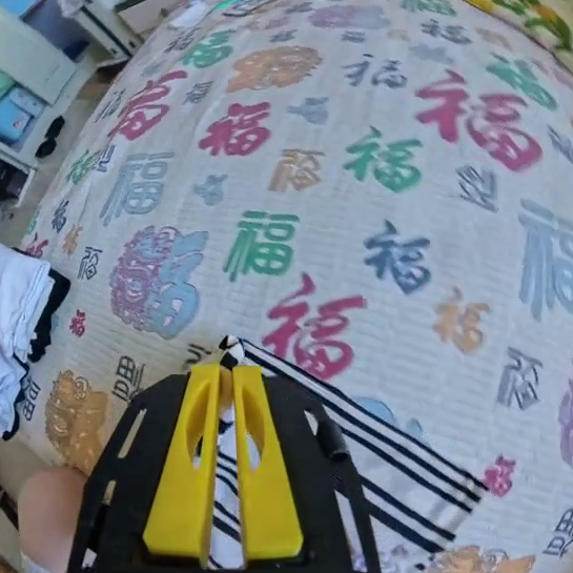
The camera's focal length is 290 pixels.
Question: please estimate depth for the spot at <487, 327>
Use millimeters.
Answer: 322 mm

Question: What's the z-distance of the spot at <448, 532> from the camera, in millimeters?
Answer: 244 mm

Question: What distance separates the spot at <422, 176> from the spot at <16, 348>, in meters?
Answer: 0.756 m

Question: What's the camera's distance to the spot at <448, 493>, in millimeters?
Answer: 263 mm

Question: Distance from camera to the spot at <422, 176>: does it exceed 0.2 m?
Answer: Yes

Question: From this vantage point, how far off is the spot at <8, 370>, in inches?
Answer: 16.6 in

